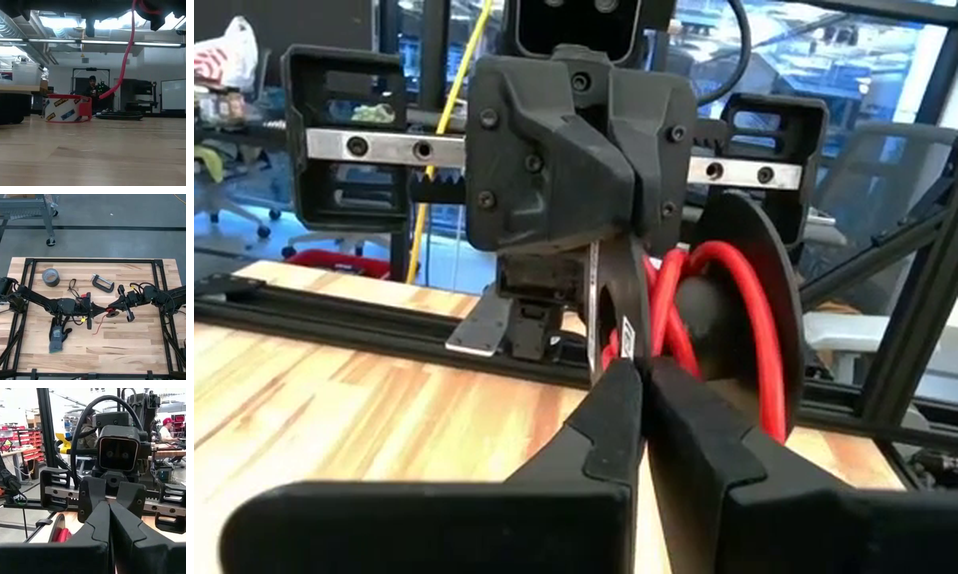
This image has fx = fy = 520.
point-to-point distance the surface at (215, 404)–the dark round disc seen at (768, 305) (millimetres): 472
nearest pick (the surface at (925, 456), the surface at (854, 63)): surface at (925, 456)
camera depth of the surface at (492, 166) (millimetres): 157
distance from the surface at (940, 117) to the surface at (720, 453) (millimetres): 3680
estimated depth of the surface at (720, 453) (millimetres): 63
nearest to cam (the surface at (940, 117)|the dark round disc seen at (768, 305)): dark round disc seen at (768, 305)
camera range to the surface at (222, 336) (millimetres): 525
